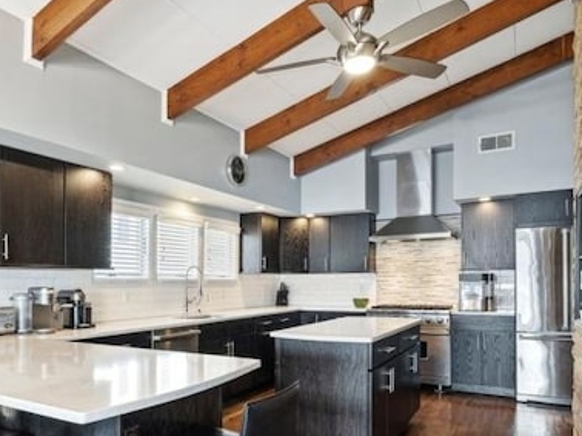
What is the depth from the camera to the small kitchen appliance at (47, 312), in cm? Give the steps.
Edges: (45, 286), (45, 332)
Actual size across the view ~ 33.7 cm
Size in pixels = 332 - 286 = 46 px
Focal length ~ 490 px
Distance from the camera = focal length * actual size / size in pixels = 490 * 33.7 / 46 = 359.0 cm
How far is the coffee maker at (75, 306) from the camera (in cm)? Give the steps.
Edges: (76, 288), (76, 329)
Actual size across the view ~ 31.9 cm
Size in pixels = 329 - 288 = 41 px
Distance from the camera = focal length * actual size / size in pixels = 490 * 31.9 / 41 = 381.2 cm
